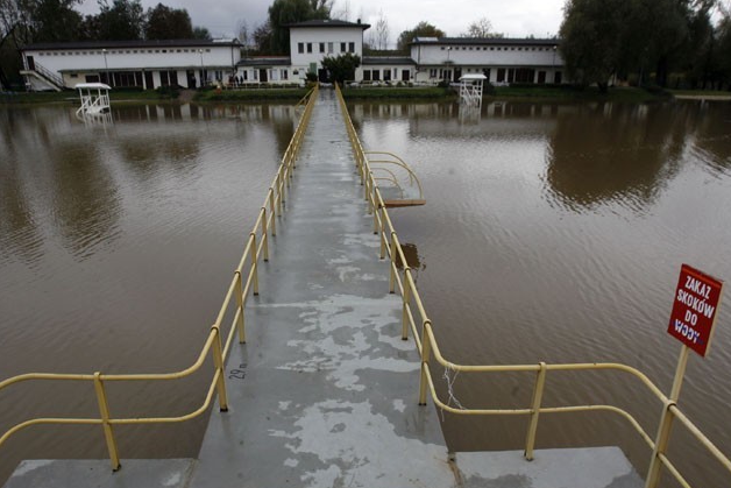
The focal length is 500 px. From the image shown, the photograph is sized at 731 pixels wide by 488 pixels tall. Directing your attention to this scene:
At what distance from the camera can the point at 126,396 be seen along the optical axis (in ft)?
22.0

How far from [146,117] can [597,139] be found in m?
32.2

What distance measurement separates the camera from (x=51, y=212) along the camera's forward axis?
14511mm

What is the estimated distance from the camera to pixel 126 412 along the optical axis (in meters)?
6.43

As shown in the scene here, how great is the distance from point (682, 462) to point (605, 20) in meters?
55.7

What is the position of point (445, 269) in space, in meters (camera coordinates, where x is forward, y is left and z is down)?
(11.11, -1.73, 0.57)

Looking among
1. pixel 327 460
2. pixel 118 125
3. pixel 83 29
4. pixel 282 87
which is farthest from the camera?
pixel 83 29

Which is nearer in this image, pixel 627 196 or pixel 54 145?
pixel 627 196

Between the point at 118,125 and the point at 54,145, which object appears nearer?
the point at 54,145

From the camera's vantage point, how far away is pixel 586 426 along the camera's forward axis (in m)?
6.54

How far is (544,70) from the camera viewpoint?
65.3 m

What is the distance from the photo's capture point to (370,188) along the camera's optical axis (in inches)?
446

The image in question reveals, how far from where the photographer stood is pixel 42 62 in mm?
56025

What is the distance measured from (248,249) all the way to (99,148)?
73.0ft

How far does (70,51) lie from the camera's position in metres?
56.0

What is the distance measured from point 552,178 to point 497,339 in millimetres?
12810

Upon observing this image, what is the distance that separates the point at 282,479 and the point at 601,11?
58969 mm

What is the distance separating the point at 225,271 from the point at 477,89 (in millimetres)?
48615

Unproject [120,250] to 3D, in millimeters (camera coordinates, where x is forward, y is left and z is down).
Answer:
(11720, 5950, 170)

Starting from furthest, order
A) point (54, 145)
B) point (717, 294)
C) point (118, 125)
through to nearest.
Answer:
point (118, 125)
point (54, 145)
point (717, 294)

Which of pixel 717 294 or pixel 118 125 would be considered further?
pixel 118 125

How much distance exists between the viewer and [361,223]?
402 inches

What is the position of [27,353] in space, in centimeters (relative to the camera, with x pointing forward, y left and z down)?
(760, 540, 175)
